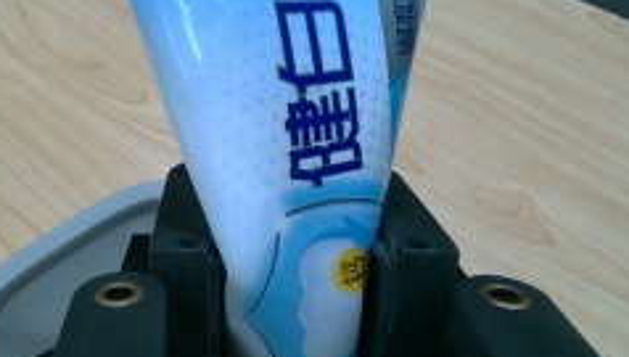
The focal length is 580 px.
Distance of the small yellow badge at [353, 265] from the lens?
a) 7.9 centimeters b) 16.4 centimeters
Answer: a
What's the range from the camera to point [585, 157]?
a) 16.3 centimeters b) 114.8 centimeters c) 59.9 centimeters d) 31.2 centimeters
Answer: d
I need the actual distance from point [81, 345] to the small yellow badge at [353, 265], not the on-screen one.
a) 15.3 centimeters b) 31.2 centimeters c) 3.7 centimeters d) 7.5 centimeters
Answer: c
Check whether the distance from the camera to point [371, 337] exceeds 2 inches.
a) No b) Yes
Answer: b
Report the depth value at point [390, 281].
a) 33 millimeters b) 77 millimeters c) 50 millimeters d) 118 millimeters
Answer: b
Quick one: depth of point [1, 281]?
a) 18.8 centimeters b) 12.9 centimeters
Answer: b
